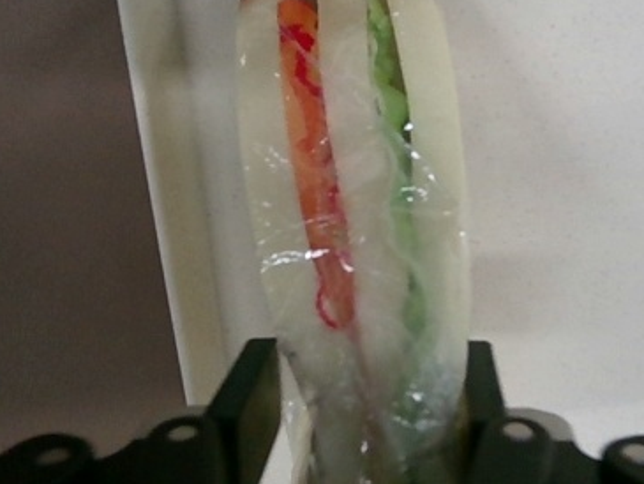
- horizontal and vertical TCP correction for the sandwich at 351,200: Left 0 centimeters / up 5 centimeters.
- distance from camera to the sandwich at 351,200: 13 centimeters.
